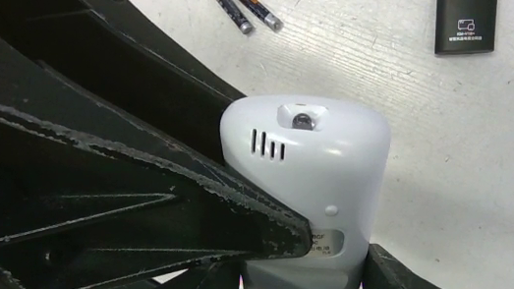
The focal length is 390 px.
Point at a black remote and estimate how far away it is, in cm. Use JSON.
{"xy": [467, 8], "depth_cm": 26.2}
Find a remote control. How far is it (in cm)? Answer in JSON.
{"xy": [308, 178], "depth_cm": 9.5}
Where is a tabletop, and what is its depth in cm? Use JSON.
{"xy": [506, 163], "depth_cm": 28.5}
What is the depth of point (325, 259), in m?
0.12
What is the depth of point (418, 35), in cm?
28.5
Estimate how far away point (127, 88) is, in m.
0.11
